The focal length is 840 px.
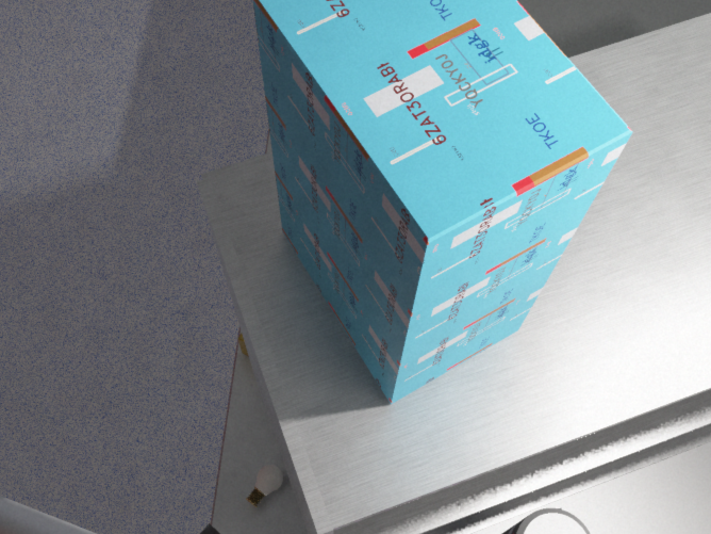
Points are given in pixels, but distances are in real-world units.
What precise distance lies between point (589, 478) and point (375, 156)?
1.812 feet

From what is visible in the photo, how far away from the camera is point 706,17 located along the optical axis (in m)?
0.462

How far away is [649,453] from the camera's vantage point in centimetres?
71.8

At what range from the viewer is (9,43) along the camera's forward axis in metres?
1.677

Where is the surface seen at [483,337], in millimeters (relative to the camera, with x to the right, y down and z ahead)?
(54, 30, 356)

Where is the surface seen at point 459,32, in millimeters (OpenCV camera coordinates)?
(31, -70, 250)

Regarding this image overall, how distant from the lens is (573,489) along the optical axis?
0.704 meters

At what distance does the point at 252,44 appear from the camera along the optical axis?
1686mm

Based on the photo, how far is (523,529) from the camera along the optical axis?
56.8cm

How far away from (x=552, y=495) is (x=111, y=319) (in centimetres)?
94.5

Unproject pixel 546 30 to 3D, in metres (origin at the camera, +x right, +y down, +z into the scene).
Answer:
(0.205, -0.254, 0.911)

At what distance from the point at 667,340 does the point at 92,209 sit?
51.47 inches

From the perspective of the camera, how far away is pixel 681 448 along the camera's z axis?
720 mm

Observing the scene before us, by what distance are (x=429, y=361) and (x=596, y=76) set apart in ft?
0.651

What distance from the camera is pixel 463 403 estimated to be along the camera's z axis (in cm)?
37.0

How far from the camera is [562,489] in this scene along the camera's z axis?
70.3 cm
